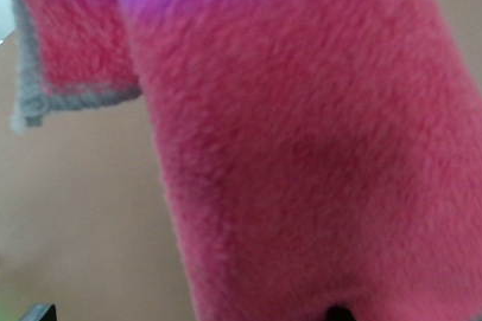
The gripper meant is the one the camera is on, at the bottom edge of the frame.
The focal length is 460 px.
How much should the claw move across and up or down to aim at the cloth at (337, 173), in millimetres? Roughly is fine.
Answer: right: 41 mm, then up: 58 mm
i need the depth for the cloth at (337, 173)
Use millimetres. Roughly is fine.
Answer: 124 mm
